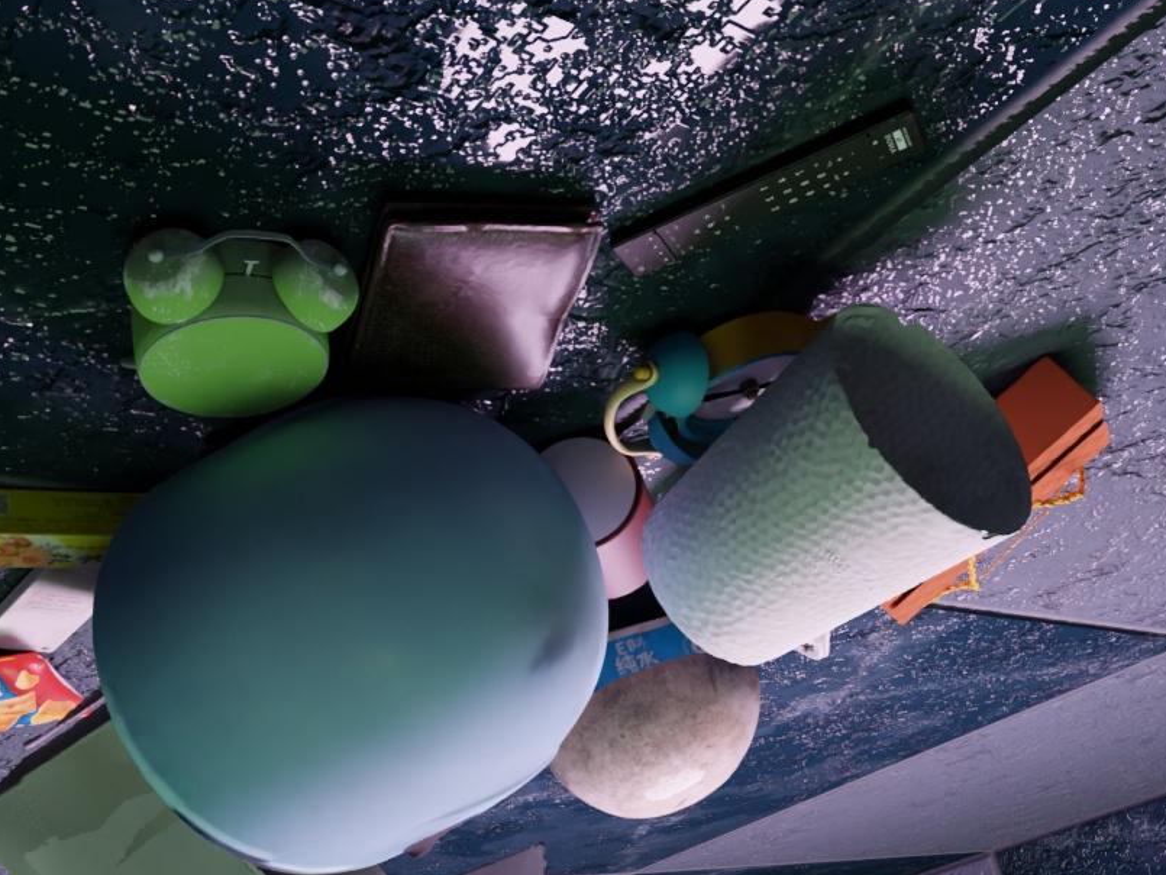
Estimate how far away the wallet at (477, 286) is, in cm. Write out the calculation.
Edges: (346, 379), (598, 210)
Real span ~ 13.6 cm
Span in pixels = sqrt((598 - 346)**2 + (379 - 210)**2) = 303 px
Focal length ~ 1330 px
Distance from the camera = focal length * real span / span in pixels = 1330 * 13.6 / 303 = 59.7 cm
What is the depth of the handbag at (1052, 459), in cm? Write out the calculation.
Edges: (1047, 356), (901, 623)
Real span ~ 19.0 cm
Span in pixels = sqrt((1047 - 901)**2 + (623 - 356)**2) = 304 px
Distance from the camera = focal length * real span / span in pixels = 1330 * 19.0 / 304 = 83.1 cm
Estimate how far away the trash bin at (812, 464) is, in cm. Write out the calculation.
Edges: (970, 369), (696, 646)
Real span ~ 19.8 cm
Span in pixels = sqrt((970 - 696)**2 + (646 - 369)**2) = 390 px
Distance from the camera = focal length * real span / span in pixels = 1330 * 19.8 / 390 = 67.5 cm
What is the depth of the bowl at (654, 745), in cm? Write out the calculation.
Edges: (560, 745), (750, 745)
Real span ~ 14.7 cm
Span in pixels = 750 - 560 = 190 px
Distance from the camera = focal length * real span / span in pixels = 1330 * 14.7 / 190 = 102.9 cm
